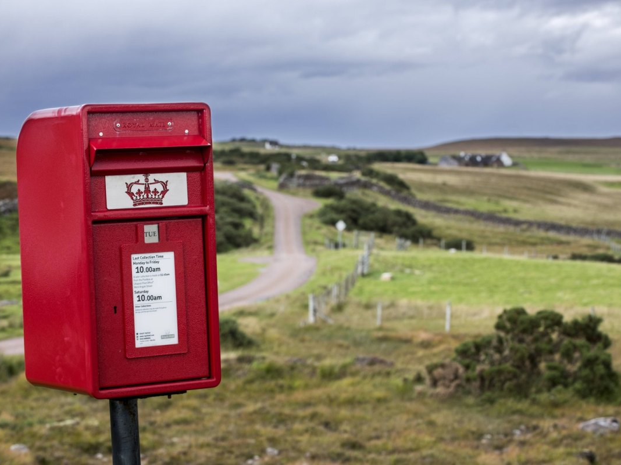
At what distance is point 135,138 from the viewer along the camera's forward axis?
3.26 meters

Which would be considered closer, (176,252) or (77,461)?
(176,252)

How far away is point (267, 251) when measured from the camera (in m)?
47.4

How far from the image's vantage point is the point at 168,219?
3.37 meters

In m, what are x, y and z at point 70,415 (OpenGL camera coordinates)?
(-2.67, -2.04, -9.17)

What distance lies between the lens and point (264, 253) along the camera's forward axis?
46.4 m

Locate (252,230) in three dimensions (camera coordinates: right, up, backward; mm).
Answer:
(-4046, 120, -57002)

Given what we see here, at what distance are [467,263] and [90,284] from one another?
34710 mm

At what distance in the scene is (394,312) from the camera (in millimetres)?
25356

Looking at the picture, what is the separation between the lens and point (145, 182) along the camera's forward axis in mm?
3328

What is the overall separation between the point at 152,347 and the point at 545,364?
8.85 meters

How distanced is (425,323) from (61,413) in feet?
49.0

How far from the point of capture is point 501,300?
88.2 feet

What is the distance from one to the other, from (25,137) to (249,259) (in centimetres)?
4064

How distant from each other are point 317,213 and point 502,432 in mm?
56793

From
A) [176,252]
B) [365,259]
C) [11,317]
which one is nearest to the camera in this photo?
[176,252]

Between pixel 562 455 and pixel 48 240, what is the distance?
5645 mm

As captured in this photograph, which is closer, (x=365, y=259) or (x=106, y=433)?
(x=106, y=433)

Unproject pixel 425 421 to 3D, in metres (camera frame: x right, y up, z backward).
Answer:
(1.29, -2.12, -9.21)

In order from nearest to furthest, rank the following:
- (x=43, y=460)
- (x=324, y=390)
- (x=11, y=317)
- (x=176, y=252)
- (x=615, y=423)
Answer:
1. (x=176, y=252)
2. (x=43, y=460)
3. (x=615, y=423)
4. (x=324, y=390)
5. (x=11, y=317)

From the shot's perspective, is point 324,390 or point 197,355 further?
point 324,390

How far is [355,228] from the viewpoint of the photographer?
207ft

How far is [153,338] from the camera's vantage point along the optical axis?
3.37 meters
